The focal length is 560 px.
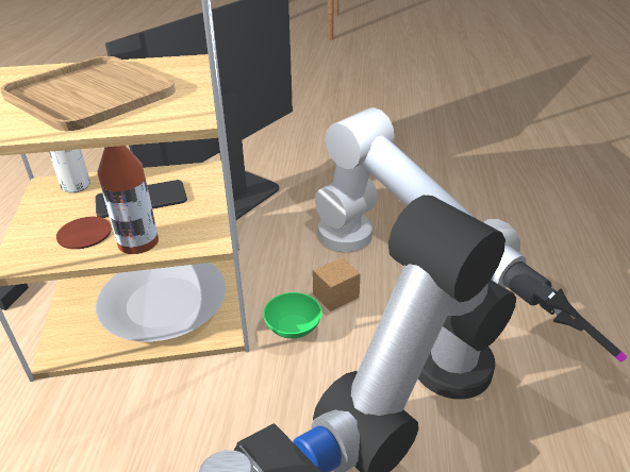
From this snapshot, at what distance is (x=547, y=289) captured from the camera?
95.4 centimetres

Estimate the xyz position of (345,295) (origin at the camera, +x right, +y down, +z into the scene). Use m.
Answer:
(0.060, 0.118, 1.111)

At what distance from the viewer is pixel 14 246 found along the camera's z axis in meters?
0.911

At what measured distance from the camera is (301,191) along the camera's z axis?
1.469m

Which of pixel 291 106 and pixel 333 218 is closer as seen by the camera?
pixel 333 218

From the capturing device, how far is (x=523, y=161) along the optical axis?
1.591 m

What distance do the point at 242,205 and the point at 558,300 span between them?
0.779 metres

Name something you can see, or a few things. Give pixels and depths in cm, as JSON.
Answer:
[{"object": "plate", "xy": [160, 301], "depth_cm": 111.4}, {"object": "bowl", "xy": [292, 315], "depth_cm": 109.8}, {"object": "coaster", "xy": [83, 233], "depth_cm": 93.1}, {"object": "bottle", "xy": [127, 200], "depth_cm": 83.2}]

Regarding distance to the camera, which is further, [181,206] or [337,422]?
[181,206]

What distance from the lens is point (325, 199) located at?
3.992ft

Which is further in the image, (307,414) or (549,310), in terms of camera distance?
(549,310)

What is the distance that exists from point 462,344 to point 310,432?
0.292 meters

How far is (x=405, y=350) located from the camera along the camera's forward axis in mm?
755

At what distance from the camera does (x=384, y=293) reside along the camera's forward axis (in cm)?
115.1

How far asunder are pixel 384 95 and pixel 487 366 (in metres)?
1.258

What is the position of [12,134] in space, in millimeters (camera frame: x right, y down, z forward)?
(-407, -137, 751)

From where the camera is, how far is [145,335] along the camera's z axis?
1.026m

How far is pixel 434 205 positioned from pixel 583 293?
58.1 cm
